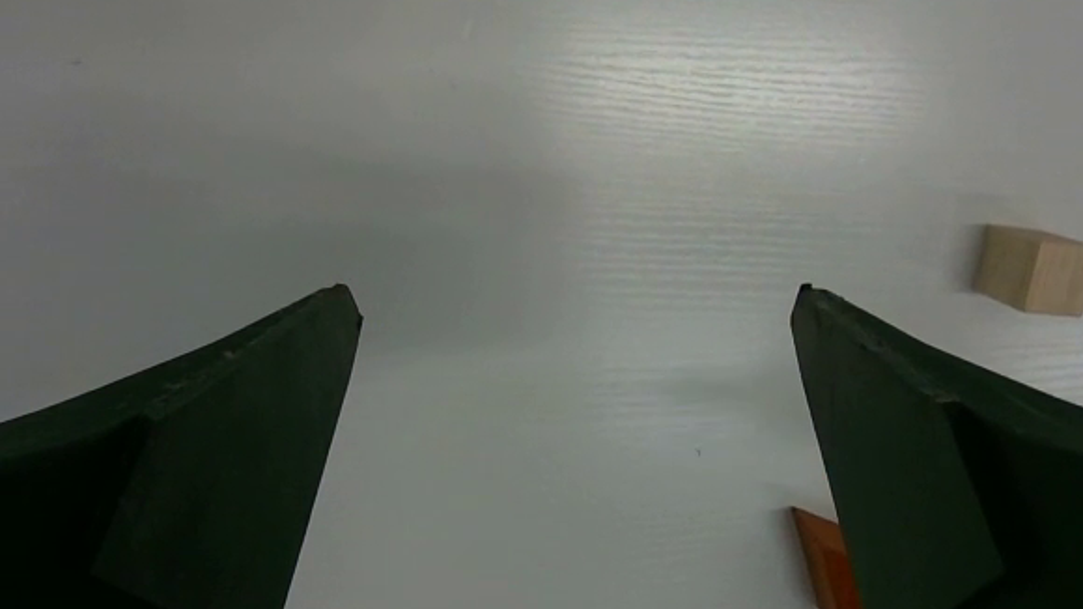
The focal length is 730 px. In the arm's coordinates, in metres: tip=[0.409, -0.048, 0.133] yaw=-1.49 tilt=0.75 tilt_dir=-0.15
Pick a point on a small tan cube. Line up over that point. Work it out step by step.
Small tan cube: at (1035, 271)
Where the gripper would land: (517, 215)
Gap right in the picture ≈ 0.198 m
Gap up in the picture ≈ -0.027 m
Picture right, in the arm's axes = (cos(yaw), sin(yaw)) = (cos(-1.49), sin(-1.49)) = (0.081, -0.997)
Picture up, in the arm's axes = (-sin(yaw), cos(yaw)) = (0.997, 0.081)
Move = gap right * picture right + gap up * picture up = 0.198 * (0.081, -0.997) + (-0.027) * (0.997, 0.081) = (-0.011, -0.200) m
Target = tip + move = (0.409, -0.048) + (-0.011, -0.200) = (0.398, -0.248) m
Distance to move = sqrt((-0.011)^2 + (-0.200)^2) = 0.200 m
Already lined up (within 0.02 m)? 0.200 >= 0.02, so no
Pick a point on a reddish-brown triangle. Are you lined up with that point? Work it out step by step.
Reddish-brown triangle: at (824, 546)
Where the gripper would land: (517, 215)
Gap right in the picture ≈ 0.121 m
Gap up in the picture ≈ -0.142 m
Picture right, in the arm's axes = (cos(yaw), sin(yaw)) = (cos(-1.49), sin(-1.49)) = (0.081, -0.997)
Picture up, in the arm's axes = (-sin(yaw), cos(yaw)) = (0.997, 0.081)
Move = gap right * picture right + gap up * picture up = 0.121 * (0.081, -0.997) + (-0.142) * (0.997, 0.081) = (-0.132, -0.132) m
Target = tip + move = (0.409, -0.048) + (-0.132, -0.132) = (0.277, -0.180) m
Distance to move = sqrt((-0.132)^2 + (-0.132)^2) = 0.187 m
Lined up (within 0.02 m)? 0.187 >= 0.02, so no
